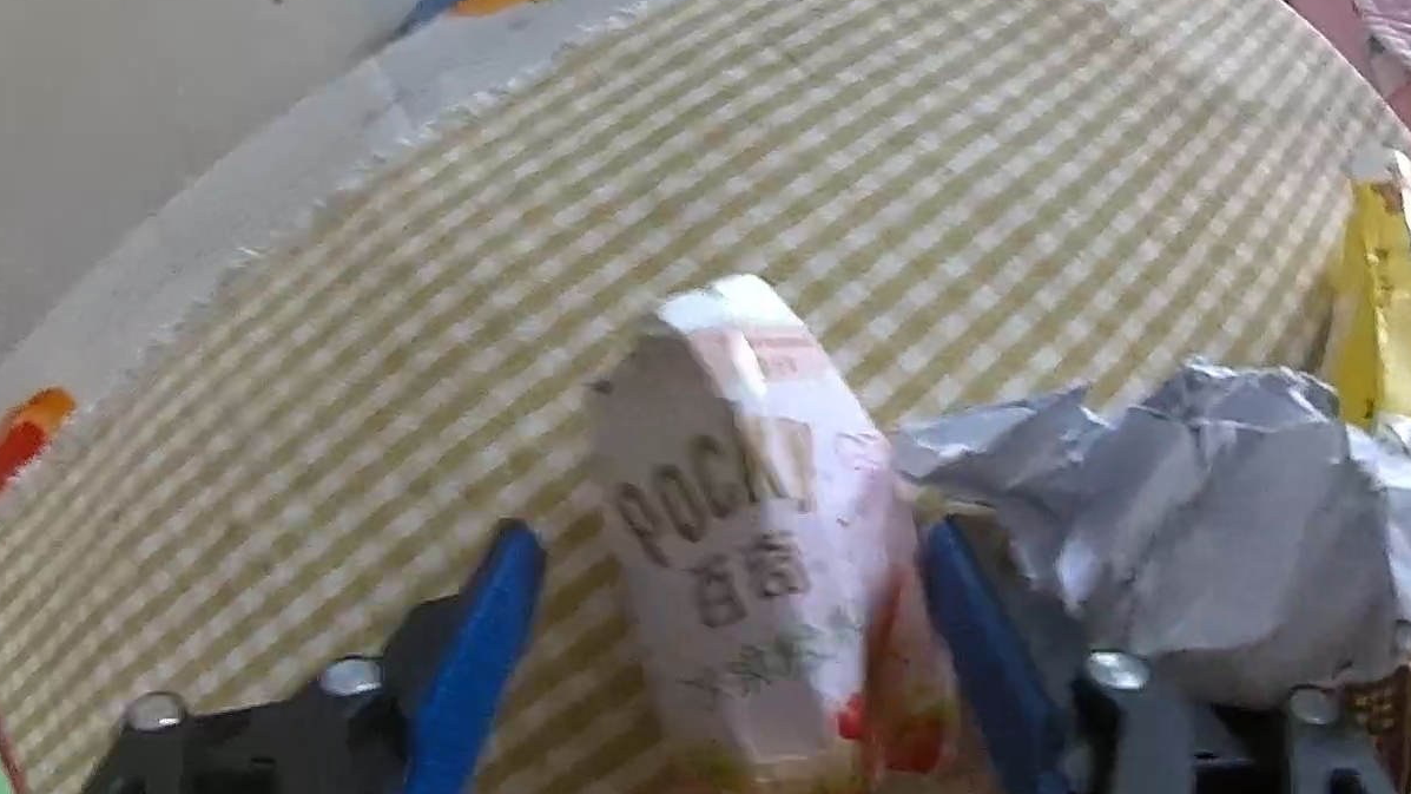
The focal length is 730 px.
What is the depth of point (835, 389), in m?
0.120
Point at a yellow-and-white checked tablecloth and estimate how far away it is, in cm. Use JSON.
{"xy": [858, 103], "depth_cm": 18.5}
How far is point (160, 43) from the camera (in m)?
0.366
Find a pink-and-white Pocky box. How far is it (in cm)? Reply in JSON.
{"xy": [778, 585], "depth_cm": 9.8}
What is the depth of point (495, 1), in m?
0.210
